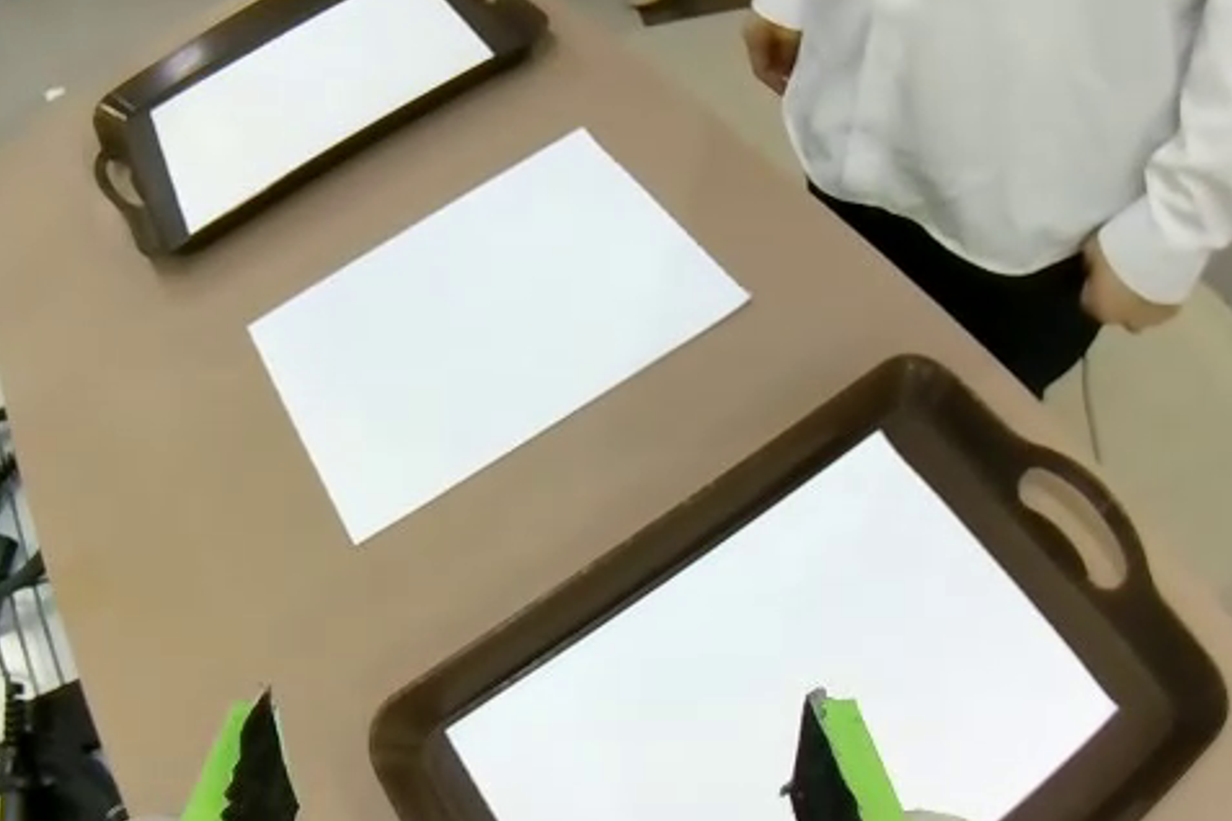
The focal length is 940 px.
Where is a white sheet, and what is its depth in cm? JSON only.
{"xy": [391, 42], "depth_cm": 79.3}
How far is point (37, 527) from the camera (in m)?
0.62
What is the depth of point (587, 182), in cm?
66.6
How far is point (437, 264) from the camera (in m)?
0.66
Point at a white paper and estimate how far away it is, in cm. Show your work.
Pixel: (528, 295)
Edges: (301, 436), (665, 215)
Size in pixels = √((665 − 301)² + (436 − 215)²) = 426 px
True size ≈ 29.2 cm
Distance = focal length × true size ÷ size in pixels = 940 × 29.2 ÷ 426 = 64.4 cm
